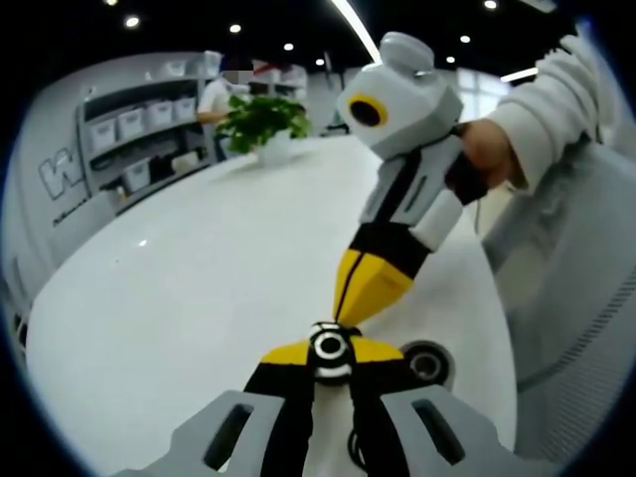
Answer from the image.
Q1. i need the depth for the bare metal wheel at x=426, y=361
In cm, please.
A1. about 10.3 cm

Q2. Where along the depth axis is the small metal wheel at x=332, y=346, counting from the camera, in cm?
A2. about 12.7 cm

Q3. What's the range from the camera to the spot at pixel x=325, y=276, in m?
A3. about 0.206 m

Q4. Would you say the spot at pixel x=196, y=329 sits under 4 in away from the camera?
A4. no

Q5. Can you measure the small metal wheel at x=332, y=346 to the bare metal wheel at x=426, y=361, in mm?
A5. about 61 mm

